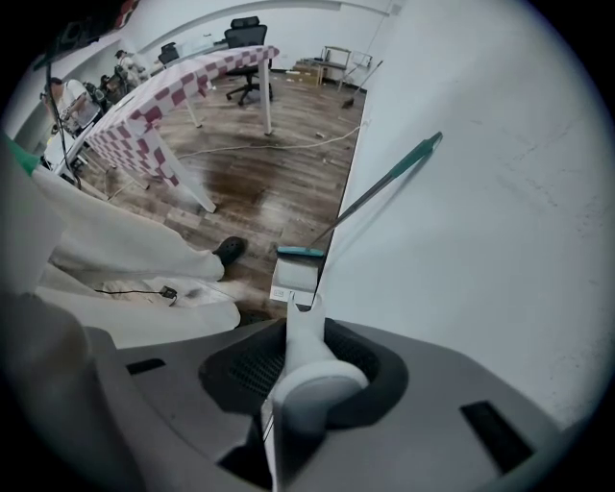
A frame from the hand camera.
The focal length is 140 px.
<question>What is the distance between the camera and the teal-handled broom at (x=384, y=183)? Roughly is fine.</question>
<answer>27 centimeters</answer>
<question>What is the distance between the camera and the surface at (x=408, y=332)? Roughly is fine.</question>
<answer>14 centimeters</answer>
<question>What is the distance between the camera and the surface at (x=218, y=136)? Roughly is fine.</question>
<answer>106 centimeters</answer>
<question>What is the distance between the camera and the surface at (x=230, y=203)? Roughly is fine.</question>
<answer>90 centimeters</answer>
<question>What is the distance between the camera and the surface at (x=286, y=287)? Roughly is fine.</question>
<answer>78 centimeters</answer>
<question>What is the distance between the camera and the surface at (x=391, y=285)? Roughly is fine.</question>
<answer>20 centimeters</answer>
